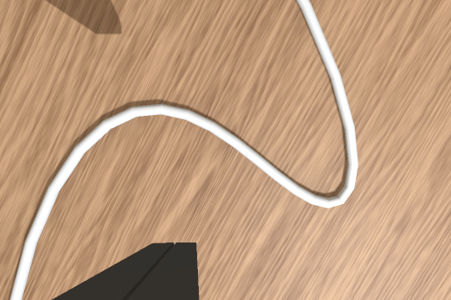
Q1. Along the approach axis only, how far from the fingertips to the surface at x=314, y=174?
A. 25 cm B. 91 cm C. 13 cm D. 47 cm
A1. C. 13 cm

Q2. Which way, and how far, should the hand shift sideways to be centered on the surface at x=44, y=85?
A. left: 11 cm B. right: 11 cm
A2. A. left: 11 cm

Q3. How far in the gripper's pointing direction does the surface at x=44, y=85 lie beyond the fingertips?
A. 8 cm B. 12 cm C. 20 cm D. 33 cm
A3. B. 12 cm

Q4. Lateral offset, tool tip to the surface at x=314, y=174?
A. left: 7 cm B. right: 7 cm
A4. B. right: 7 cm

